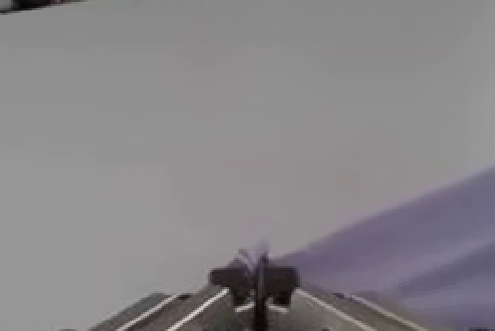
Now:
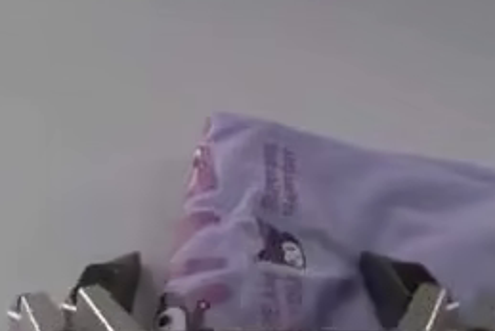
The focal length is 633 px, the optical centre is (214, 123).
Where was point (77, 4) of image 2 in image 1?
out of view
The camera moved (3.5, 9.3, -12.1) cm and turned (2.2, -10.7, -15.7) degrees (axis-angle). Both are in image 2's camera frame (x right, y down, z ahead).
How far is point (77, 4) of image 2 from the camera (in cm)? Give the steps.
In image 1: out of view, so can't triangulate
Depth by eye ≈ 40.8 cm
